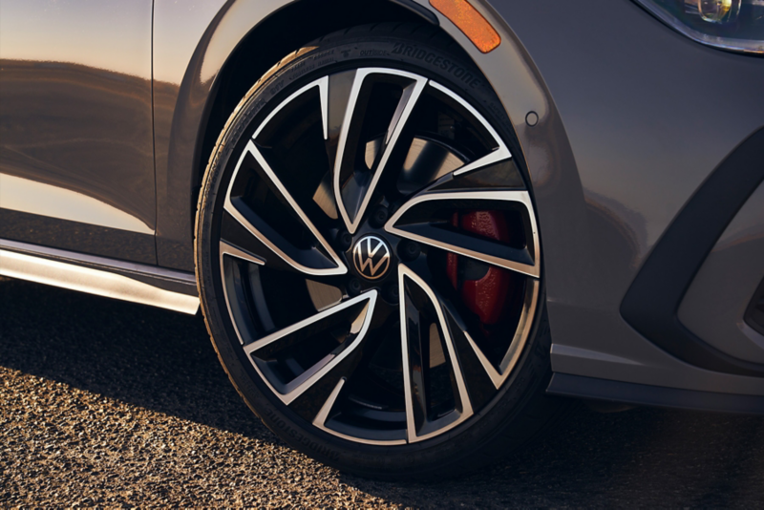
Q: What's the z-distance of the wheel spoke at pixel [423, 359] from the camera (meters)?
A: Depth: 1.71 m.
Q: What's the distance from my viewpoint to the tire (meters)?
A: Close to 1.72 m.
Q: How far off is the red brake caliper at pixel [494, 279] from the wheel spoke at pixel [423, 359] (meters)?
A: The distance is about 0.16 m.
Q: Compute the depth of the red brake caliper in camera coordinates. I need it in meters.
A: Its depth is about 1.69 m.
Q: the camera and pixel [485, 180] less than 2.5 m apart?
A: yes
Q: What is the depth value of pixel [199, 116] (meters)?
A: Close to 1.85 m.
